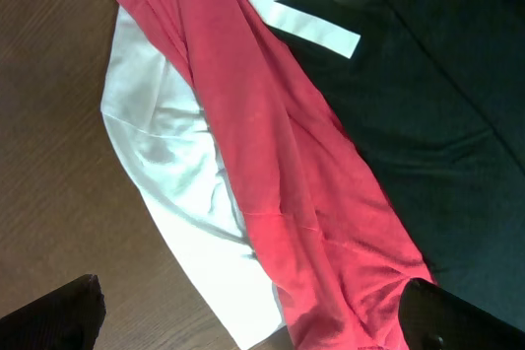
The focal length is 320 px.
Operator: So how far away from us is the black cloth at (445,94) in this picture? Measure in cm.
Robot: 19.8
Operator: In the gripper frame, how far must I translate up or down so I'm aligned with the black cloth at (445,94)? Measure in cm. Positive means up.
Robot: +3.6
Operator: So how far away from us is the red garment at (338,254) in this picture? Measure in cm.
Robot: 22.6
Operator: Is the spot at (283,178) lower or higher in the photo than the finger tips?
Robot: higher
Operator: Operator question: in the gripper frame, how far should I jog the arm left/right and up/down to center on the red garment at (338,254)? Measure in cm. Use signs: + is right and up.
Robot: (+6.1, -7.3)
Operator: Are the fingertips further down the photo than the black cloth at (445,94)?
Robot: yes
